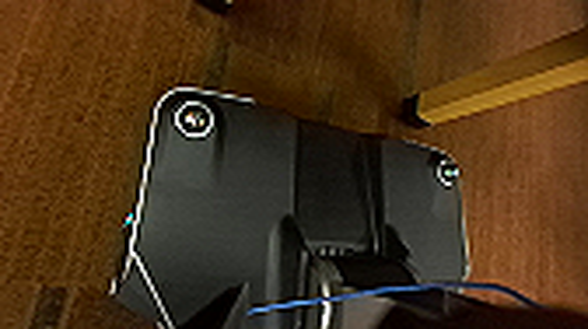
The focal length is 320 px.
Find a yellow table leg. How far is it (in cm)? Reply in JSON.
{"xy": [498, 82], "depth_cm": 81.2}
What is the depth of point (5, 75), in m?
0.623
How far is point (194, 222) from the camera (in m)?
0.458
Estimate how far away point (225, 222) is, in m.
0.475
